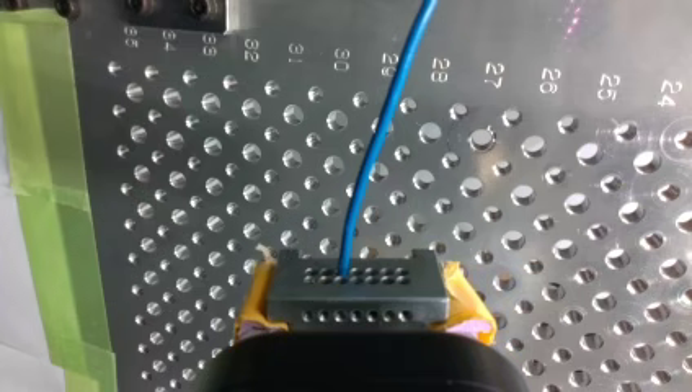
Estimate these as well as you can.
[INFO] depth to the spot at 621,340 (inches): 8.2
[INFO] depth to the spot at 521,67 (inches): 7.2
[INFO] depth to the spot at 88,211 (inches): 10.5
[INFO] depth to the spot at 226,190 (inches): 9.3
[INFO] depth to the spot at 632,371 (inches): 8.3
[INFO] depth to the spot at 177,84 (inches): 8.8
